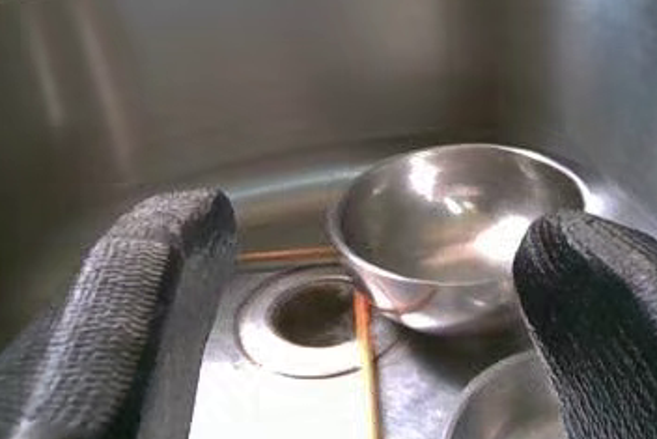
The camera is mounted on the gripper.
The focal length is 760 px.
> Report the point-to-point distance between the sink drain at [295, 325] and the small steel bowl at [428, 226]. In cm, please. Reply in plain English.
It's about 10.6 cm.
> Is the sink drain at [295, 325] more than 10 cm in width? True or false?
false
> What's the z-distance of the sink drain at [295, 325] from the camera? In cm, please. Reply in plain English.
It's roughly 48.5 cm from the lens.
